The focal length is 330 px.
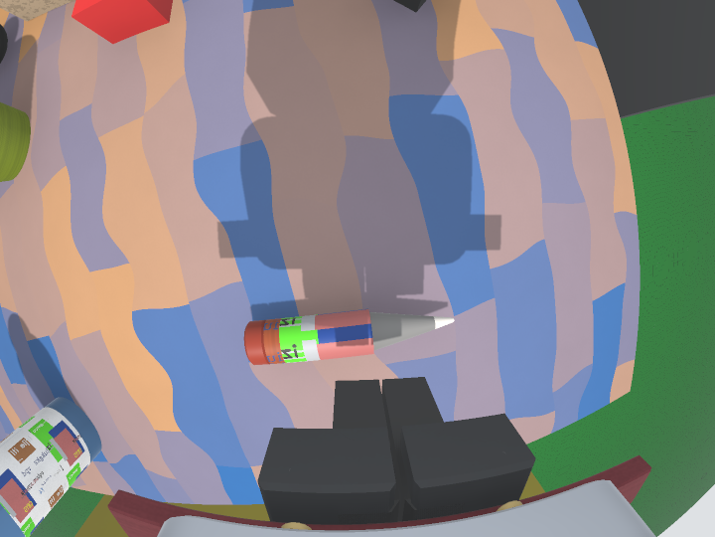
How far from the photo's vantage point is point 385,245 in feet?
0.44

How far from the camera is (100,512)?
0.36 meters

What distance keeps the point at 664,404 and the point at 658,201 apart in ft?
4.17

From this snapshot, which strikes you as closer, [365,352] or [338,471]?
[338,471]

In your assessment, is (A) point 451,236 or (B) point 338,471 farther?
(A) point 451,236

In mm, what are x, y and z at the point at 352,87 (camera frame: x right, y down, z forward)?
(-2, -76, 122)

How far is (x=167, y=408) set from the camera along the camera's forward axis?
0.14 metres

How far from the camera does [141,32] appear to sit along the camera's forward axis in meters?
0.11

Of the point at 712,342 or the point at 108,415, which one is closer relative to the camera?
the point at 108,415

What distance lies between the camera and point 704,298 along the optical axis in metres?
1.13

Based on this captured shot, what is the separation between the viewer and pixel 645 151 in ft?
3.20

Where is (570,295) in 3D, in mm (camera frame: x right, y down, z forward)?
(110, 14, 143)

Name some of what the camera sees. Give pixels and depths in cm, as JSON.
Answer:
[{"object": "marker", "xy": [332, 335], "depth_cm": 12.1}]

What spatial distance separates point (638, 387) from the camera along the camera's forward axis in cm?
118.4

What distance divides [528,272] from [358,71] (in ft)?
0.39

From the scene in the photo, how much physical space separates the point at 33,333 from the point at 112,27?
0.619 ft

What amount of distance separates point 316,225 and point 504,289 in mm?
90

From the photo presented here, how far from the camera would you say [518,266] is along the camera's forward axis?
138 millimetres
